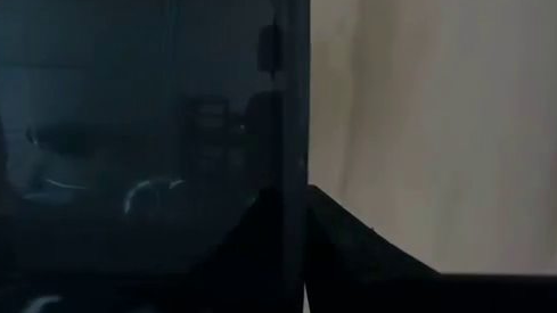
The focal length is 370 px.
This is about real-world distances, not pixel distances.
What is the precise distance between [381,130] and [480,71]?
0.07 meters

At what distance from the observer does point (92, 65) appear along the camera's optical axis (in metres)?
0.18

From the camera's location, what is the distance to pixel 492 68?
220mm

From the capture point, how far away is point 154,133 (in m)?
0.19

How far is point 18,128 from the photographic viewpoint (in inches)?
7.37

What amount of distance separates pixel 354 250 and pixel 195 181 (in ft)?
0.46

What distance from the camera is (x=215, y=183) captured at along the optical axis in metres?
0.20

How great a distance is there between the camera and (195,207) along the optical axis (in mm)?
198

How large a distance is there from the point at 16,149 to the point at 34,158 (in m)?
0.01

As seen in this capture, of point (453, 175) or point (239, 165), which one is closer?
point (239, 165)

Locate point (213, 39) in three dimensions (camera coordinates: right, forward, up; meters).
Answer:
(-0.033, 0.185, 0.060)

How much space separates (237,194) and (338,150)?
0.08 m

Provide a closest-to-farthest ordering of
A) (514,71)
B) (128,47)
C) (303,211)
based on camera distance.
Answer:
1. (303,211)
2. (128,47)
3. (514,71)

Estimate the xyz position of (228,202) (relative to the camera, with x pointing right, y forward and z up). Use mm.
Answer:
(-27, 199, -24)

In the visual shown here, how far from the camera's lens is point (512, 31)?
8.45 inches

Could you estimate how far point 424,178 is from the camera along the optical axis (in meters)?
0.24

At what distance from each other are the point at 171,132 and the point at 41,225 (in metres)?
0.09

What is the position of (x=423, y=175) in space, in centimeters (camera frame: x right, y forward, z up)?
(9.1, 23.9, -1.2)

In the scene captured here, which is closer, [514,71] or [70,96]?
[70,96]

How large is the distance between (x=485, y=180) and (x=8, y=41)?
28.2cm

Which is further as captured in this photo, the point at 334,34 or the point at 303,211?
the point at 334,34

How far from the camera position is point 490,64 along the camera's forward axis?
220mm

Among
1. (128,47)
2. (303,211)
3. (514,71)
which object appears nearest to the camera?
(303,211)
